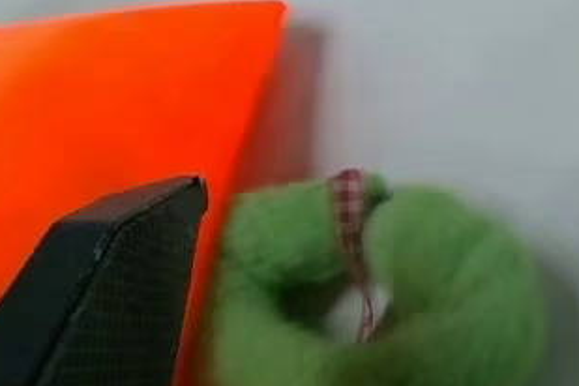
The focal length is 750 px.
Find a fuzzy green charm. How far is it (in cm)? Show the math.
Location: (454, 355)
Opposite edges: (208, 325), (543, 317)
Size in pixels = √((543 − 208)² + (325 − 317)²) = 335 px
True size ≈ 5.7 cm
Distance = focal length × true size / size in pixels = 750 × 5.7 / 335 = 12.8 cm
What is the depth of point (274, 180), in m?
0.170
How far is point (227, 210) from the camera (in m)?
0.146
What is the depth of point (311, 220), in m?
0.141
